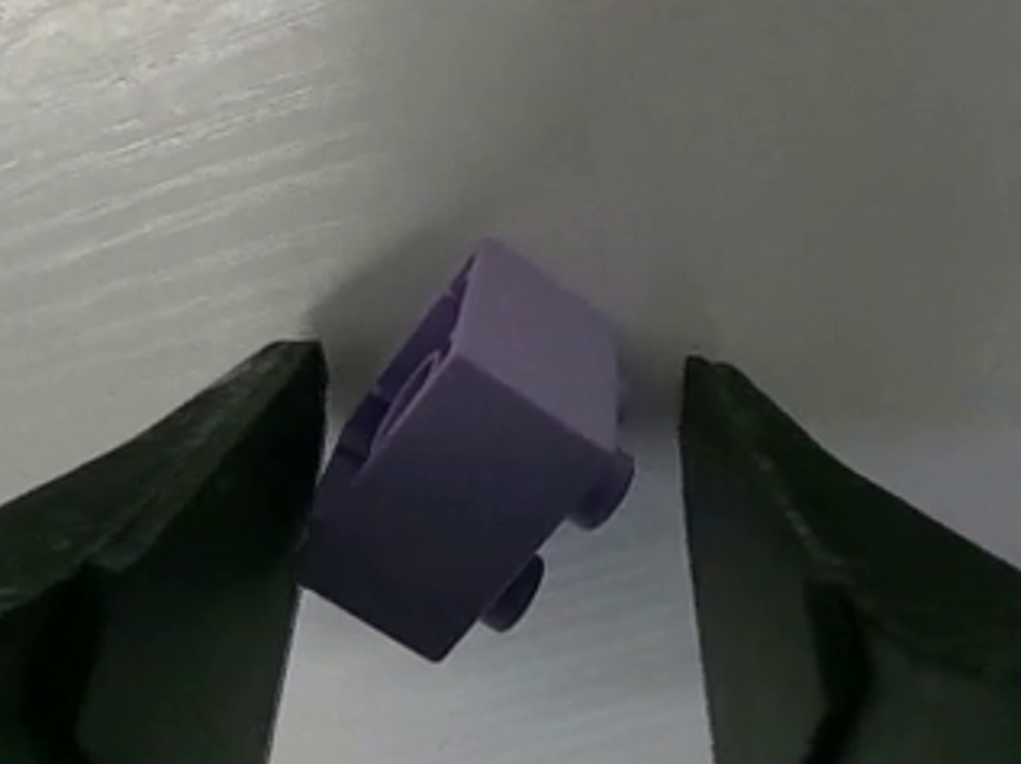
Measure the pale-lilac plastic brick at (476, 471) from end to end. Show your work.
Real span ~ 4.2 cm
Endpoints: (369, 624), (590, 311)
Span in the image = sqrt((590 - 369)**2 + (624 - 311)**2) = 383 px
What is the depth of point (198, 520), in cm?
10.0
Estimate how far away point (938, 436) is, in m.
0.154
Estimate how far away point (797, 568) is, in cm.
8.3
